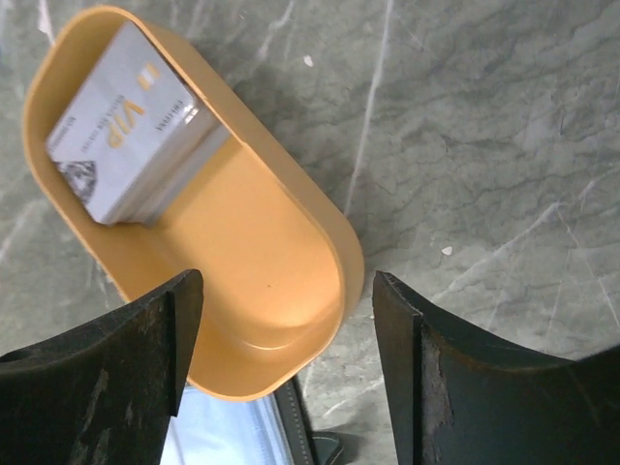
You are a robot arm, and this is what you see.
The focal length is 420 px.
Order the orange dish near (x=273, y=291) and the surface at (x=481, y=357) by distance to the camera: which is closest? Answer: the surface at (x=481, y=357)
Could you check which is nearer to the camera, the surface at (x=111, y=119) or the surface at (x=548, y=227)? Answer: The surface at (x=548, y=227), I think.
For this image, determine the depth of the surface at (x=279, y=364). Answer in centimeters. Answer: I'd estimate 19.7 cm.
